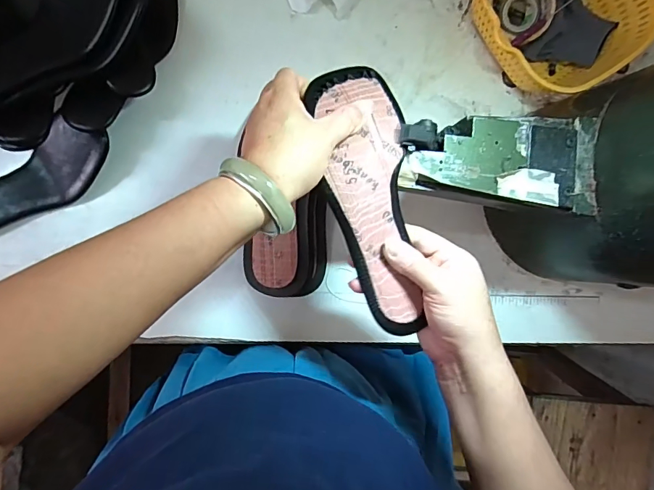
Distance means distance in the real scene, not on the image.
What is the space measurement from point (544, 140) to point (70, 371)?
0.398 m

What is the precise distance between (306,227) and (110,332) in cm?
28.4

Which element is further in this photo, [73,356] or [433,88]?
[433,88]

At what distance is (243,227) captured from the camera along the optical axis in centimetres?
29.2

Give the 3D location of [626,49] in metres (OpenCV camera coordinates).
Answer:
(0.375, -0.245, 0.534)

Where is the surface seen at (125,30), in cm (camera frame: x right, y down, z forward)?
(-20.7, -22.0, 43.5)

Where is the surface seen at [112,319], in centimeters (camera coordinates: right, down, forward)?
(-12.6, 4.4, 25.0)

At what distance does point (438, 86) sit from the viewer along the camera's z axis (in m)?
0.558

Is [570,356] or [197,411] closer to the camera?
[197,411]

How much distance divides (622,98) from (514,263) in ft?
0.816

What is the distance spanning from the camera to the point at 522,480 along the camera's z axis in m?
0.308

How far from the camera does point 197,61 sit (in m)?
0.514

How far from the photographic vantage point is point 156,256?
26.5 centimetres

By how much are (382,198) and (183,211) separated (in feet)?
0.518

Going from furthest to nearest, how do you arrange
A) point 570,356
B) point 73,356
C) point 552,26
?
1. point 570,356
2. point 552,26
3. point 73,356

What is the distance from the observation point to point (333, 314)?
541 mm

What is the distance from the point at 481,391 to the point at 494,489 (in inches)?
2.85

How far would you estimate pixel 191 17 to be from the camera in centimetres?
51.3

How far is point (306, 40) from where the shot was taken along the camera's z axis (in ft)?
1.765

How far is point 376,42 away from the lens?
1.797 feet

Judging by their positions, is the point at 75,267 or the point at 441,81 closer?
the point at 75,267

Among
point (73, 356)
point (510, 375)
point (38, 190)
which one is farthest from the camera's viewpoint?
point (38, 190)

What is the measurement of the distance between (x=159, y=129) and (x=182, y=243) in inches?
12.05
